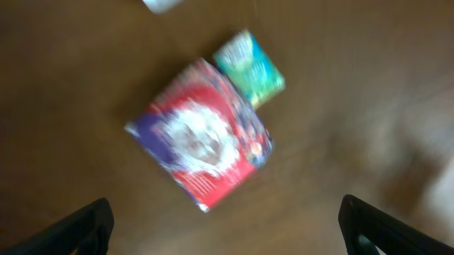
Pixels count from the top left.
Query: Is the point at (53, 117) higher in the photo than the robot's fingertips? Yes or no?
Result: Yes
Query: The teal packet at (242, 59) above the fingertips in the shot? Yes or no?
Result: Yes
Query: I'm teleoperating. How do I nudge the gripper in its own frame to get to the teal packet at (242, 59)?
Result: Right by 1.7 centimeters, up by 2.6 centimeters, forward by 20.3 centimeters
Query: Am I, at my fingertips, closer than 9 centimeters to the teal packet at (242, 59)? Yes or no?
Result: No
